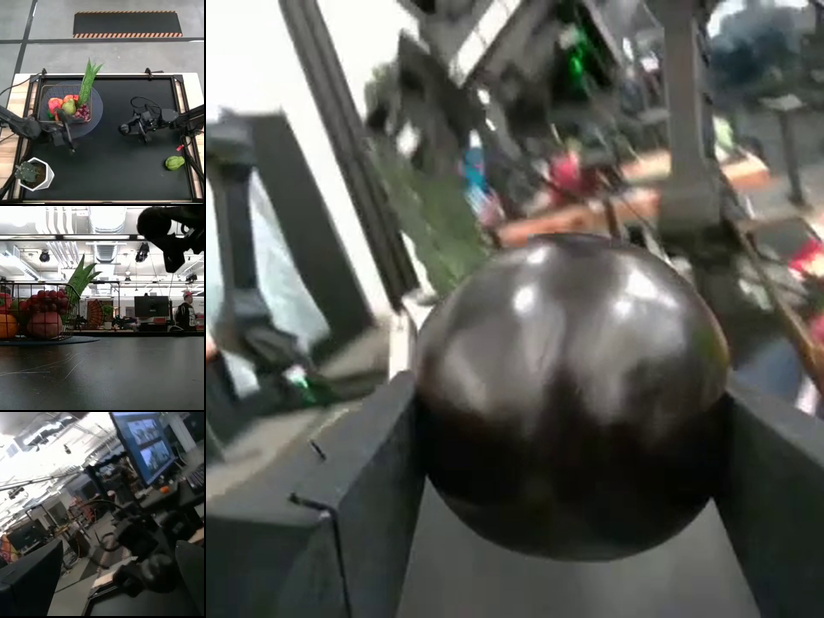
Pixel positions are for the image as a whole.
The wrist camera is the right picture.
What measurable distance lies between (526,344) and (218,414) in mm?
3078

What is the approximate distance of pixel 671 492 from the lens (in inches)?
3.53

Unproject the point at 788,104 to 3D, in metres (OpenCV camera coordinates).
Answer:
(1.686, -1.262, 3.368)

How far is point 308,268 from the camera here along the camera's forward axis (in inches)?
146.71

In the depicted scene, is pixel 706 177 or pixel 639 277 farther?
pixel 706 177

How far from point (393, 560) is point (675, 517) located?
0.05 meters

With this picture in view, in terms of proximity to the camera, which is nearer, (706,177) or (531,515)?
(531,515)

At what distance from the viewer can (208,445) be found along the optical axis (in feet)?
8.84

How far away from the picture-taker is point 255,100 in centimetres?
348.1

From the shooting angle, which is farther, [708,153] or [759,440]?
[708,153]

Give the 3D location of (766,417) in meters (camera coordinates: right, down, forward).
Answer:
(0.037, 0.016, 0.082)

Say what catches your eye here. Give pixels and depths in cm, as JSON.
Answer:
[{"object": "dark shiny ball", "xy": [568, 395], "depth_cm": 8.3}]

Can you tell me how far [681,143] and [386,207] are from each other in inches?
13.19

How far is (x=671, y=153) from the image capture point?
0.58 meters

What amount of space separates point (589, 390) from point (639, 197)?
4.810 feet

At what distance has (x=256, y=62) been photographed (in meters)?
3.53

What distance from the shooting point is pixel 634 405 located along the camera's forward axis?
0.275 feet

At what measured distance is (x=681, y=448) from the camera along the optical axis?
8.8 centimetres
